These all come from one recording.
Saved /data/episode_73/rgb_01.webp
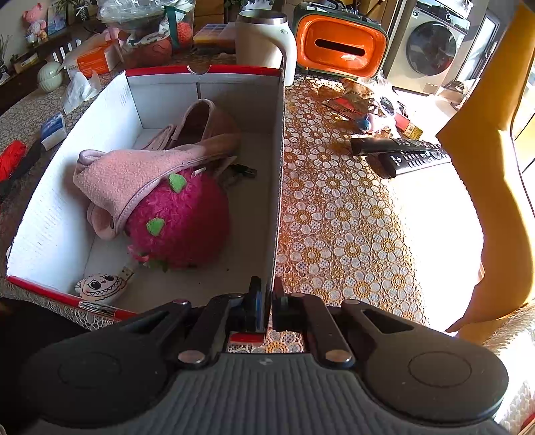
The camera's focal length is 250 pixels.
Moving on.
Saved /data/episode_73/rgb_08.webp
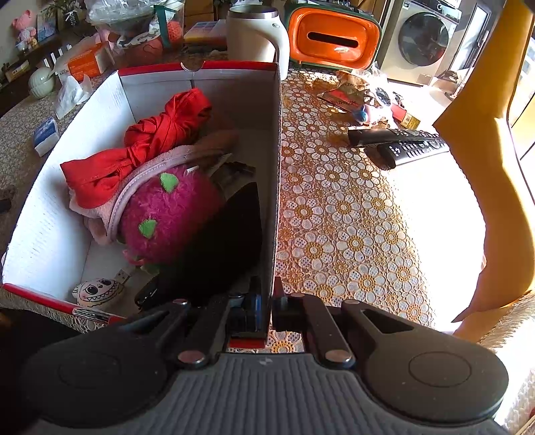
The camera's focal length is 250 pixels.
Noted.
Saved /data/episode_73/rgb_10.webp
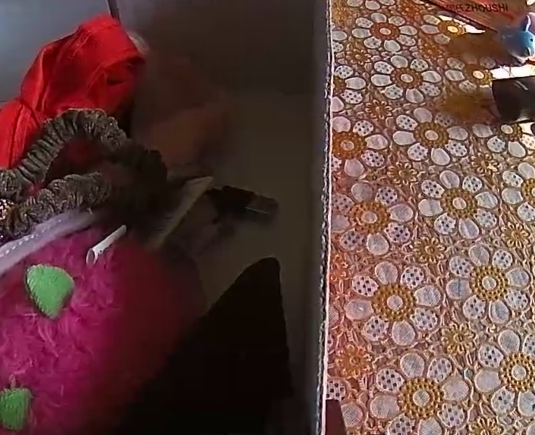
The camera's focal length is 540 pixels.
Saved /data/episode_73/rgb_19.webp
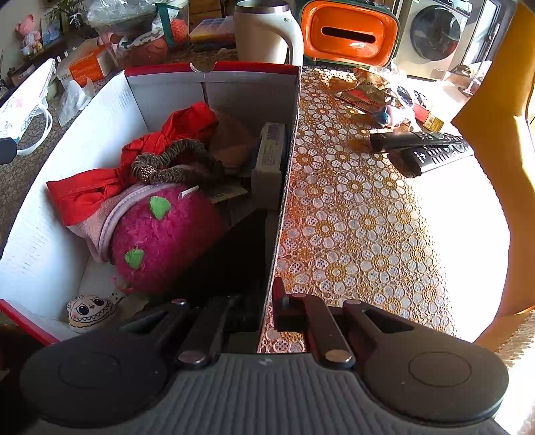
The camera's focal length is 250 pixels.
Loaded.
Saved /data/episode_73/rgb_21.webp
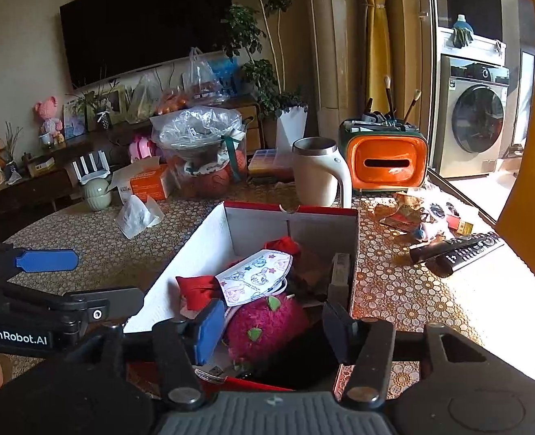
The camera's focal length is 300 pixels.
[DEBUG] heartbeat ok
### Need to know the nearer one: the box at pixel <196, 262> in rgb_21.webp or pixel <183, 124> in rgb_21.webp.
The box at pixel <196, 262> in rgb_21.webp

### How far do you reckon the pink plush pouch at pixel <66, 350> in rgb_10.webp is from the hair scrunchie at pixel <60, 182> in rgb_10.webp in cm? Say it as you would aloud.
Six centimetres

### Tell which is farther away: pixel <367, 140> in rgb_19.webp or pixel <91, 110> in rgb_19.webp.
Pixel <367, 140> in rgb_19.webp

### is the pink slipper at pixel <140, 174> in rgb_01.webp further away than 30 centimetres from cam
No

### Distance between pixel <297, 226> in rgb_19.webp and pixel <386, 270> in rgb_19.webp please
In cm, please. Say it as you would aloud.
Nine centimetres

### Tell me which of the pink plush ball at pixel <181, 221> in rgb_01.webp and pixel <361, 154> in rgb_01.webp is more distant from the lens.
Pixel <361, 154> in rgb_01.webp

